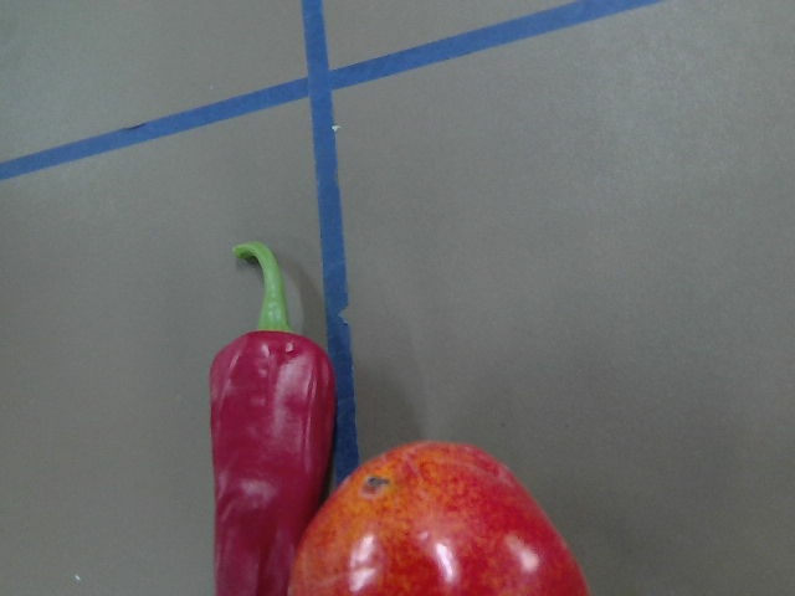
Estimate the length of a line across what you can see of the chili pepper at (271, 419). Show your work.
Actual size ≈ 4.0 cm
Opposite edges: (211, 419), (333, 419)
Size in the image = 333 − 211 = 122 px
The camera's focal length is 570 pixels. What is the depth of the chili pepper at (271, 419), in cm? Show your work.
Depth = focal length × actual size / size in the image = 570 × 4.0 / 122 = 18.7 cm
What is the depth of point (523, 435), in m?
0.20
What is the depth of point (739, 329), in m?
0.19
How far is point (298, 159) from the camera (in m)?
0.24
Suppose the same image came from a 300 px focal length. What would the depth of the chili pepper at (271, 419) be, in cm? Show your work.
Depth = focal length × actual size / size in the image = 300 × 4.0 / 122 = 9.8 cm
